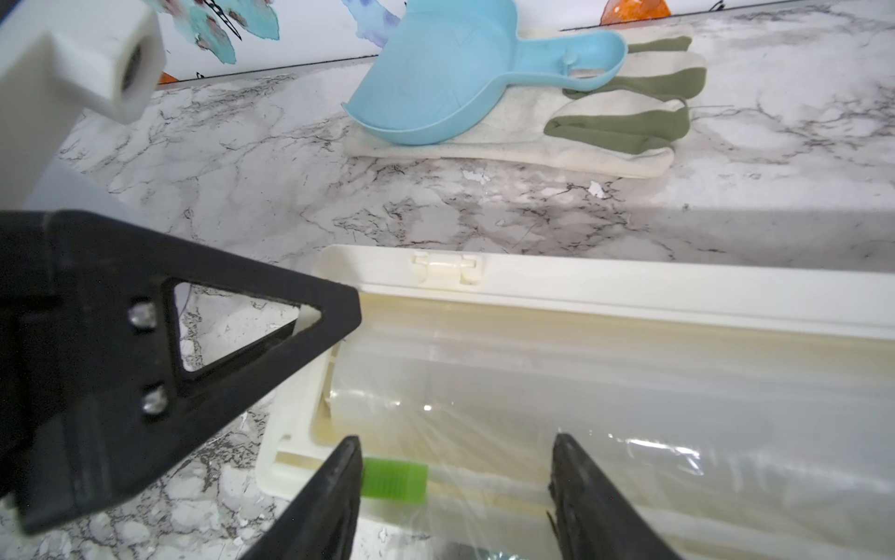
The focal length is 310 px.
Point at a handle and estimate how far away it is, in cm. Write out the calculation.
Pixel: (579, 61)
Opposite edges: (513, 60), (623, 60)
Apparent span = 623 − 513 = 110 px
True span ≈ 7.0 cm
Distance = focal length × true span / apparent span = 310 × 7.0 / 110 = 19.7 cm
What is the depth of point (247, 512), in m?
0.182
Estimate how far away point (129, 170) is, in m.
0.318
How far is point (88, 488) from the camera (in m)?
0.067
